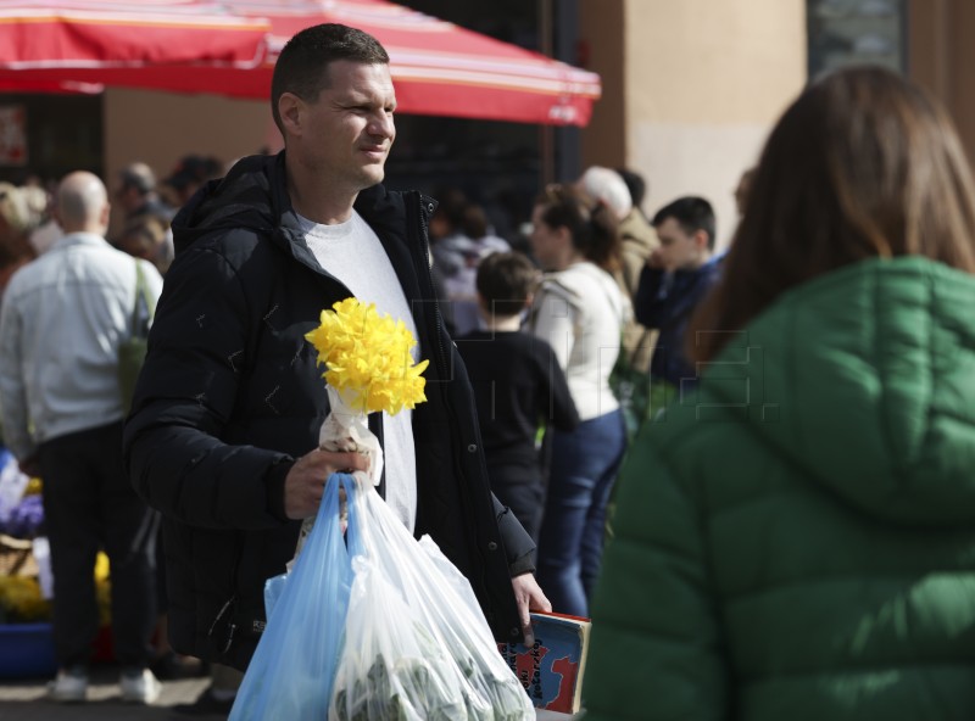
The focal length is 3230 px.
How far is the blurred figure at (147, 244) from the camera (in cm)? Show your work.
Edge pixels: (125, 226), (173, 256)
Actual size ≈ 28.3 cm
Size in the image = √((173 - 125)² + (256 - 226)²) = 57 px
Depth = focal length × actual size / size in the image = 3230 × 28.3 / 57 = 1603.7 cm
